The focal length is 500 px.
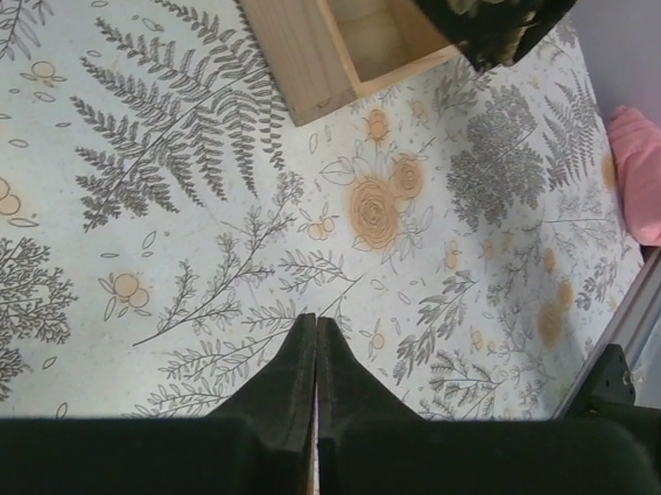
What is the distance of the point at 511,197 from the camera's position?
0.408 metres

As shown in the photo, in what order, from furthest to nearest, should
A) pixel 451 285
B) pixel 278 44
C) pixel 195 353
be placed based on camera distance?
1. pixel 451 285
2. pixel 278 44
3. pixel 195 353

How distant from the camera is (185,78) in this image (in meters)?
0.235

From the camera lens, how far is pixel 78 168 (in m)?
0.200

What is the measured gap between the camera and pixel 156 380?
211mm

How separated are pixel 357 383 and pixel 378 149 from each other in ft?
0.784

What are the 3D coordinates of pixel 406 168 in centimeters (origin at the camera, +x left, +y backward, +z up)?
(-4.9, -32.9, 5.1)

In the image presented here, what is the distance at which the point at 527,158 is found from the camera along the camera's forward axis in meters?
0.431

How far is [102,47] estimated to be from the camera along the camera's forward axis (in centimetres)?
21.2

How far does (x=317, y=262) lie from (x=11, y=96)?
157 mm

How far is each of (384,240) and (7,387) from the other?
0.207 m

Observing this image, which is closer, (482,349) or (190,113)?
(190,113)

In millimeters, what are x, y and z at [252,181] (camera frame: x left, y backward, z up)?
(39, -252, 33)

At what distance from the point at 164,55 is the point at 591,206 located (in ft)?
1.433

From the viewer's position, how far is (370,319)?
294mm

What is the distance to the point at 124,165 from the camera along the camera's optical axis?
0.212m

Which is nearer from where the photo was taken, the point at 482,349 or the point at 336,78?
the point at 336,78

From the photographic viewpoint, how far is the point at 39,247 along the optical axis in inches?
7.41

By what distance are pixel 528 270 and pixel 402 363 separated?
0.169 m

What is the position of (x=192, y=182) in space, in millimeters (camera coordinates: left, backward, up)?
(64, -232, 30)

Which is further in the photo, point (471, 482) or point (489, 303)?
point (489, 303)

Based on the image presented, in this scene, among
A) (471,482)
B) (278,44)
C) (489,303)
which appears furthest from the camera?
(489,303)

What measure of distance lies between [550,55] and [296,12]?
1.115ft
